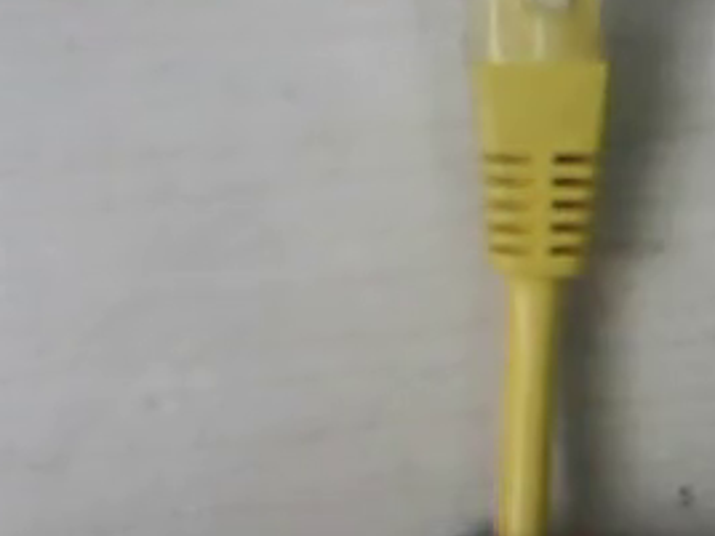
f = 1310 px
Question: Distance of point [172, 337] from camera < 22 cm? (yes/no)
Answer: yes

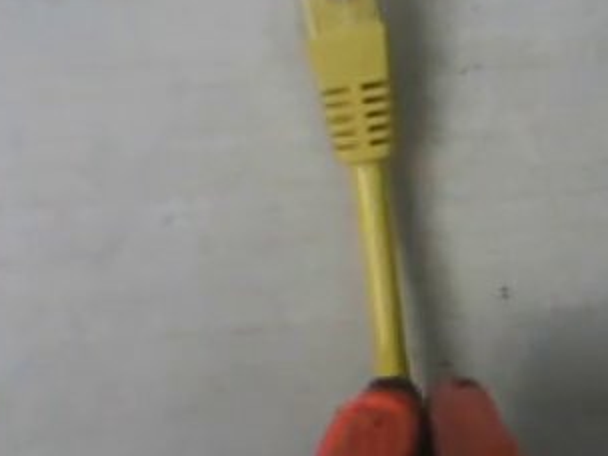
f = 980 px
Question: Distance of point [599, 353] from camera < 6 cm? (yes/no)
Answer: no

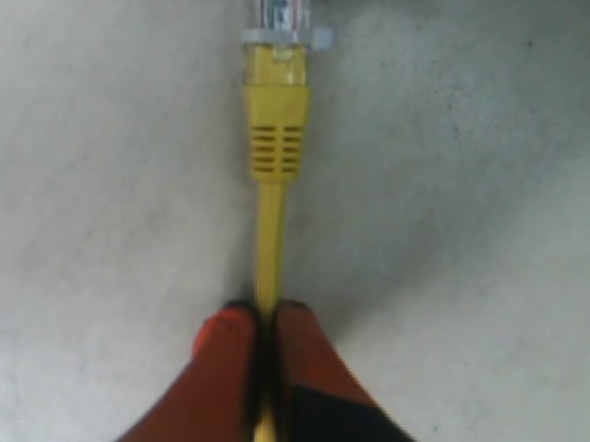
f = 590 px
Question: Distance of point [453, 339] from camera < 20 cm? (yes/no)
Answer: yes

